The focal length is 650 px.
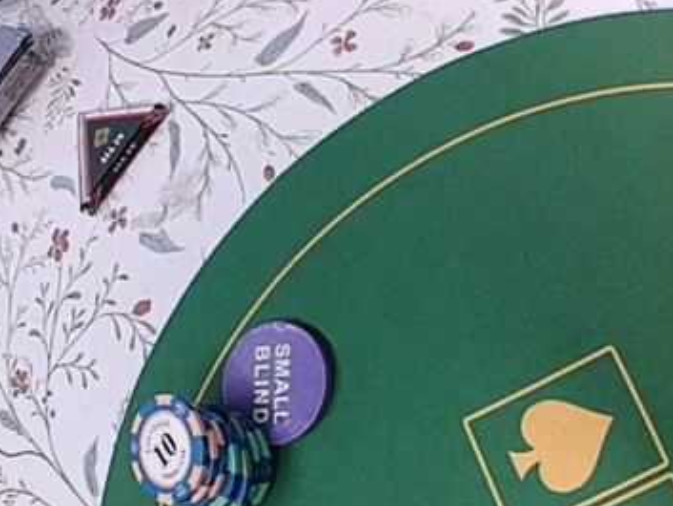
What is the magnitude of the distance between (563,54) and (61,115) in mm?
291

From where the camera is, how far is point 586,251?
0.207 meters

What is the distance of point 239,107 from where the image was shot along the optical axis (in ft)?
0.993

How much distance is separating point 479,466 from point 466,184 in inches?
3.96

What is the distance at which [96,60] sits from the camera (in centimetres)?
37.6

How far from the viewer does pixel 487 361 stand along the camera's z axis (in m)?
0.210

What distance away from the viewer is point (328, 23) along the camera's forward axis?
0.296 m

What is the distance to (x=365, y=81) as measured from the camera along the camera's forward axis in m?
0.274

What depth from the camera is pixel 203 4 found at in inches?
13.57

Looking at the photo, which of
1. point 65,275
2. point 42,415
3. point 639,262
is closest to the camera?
point 639,262

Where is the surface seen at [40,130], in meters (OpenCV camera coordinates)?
(-0.186, -0.080, 0.380)

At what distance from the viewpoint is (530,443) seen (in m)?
0.194

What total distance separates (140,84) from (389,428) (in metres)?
0.238

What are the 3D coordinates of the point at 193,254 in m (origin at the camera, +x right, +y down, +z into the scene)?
(-0.064, 0.000, 0.286)

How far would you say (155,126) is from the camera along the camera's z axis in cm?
32.5

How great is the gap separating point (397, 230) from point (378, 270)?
17 mm

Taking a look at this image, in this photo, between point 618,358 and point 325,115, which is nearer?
point 618,358

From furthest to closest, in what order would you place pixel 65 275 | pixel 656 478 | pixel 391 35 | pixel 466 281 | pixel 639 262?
pixel 65 275, pixel 391 35, pixel 466 281, pixel 639 262, pixel 656 478

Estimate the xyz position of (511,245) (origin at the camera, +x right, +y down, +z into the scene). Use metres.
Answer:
(0.060, -0.003, 0.219)

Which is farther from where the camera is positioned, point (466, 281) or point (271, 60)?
point (271, 60)

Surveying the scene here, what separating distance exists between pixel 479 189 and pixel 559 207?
0.100 feet

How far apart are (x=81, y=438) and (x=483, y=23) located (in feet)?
0.848
